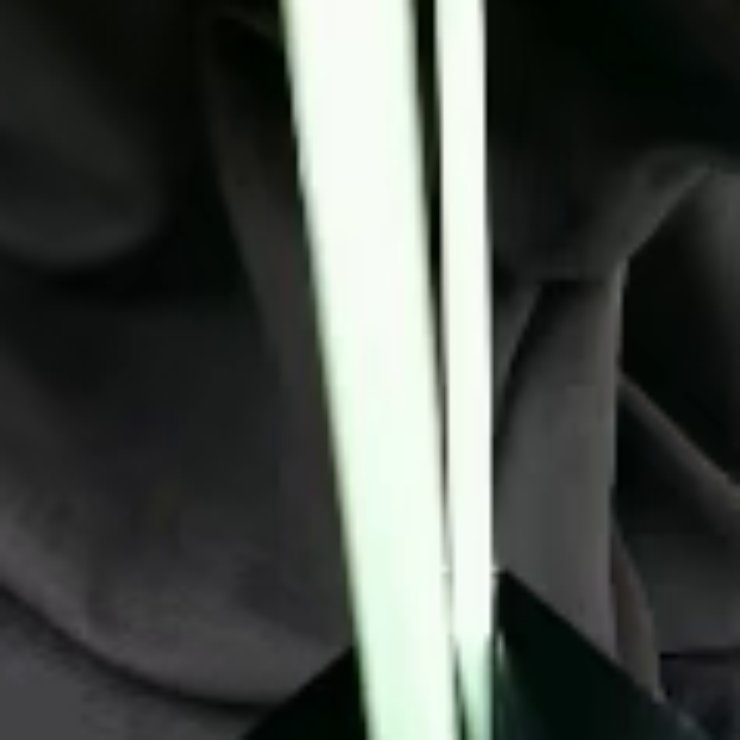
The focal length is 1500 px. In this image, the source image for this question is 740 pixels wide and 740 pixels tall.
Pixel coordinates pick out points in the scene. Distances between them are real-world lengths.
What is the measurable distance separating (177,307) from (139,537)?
0.141 feet

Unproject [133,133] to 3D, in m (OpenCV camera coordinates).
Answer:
(-0.041, -0.041, 0.262)

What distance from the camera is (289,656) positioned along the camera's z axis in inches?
10.15

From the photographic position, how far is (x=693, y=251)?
0.300 m

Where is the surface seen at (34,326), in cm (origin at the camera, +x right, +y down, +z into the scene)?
(-6.2, -0.8, 27.8)

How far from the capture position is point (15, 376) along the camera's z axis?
27.4 cm

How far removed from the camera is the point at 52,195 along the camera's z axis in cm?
26.7

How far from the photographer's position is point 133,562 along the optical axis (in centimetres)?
26.4

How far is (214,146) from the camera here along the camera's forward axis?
0.262 m

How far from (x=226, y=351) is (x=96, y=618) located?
53 millimetres

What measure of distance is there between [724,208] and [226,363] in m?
0.106

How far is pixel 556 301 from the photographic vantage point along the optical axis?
0.853 feet

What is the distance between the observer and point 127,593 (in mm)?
261

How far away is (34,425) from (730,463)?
13.8 centimetres

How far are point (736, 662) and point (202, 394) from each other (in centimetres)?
11.9

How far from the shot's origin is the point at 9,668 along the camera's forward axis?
257mm

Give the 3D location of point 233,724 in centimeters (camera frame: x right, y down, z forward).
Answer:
(-2.4, 6.2, 25.9)

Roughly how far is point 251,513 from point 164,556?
0.056 ft
